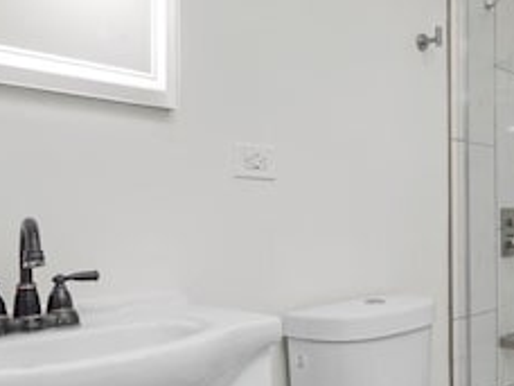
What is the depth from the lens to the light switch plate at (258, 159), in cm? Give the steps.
Edge pixels: (233, 161), (277, 161)
Real size across the line of sight ~ 10.4 cm
Apparent size = 277 - 233 = 44 px
Focal length ~ 620 px
Distance = focal length * real size / apparent size = 620 * 10.4 / 44 = 146.5 cm
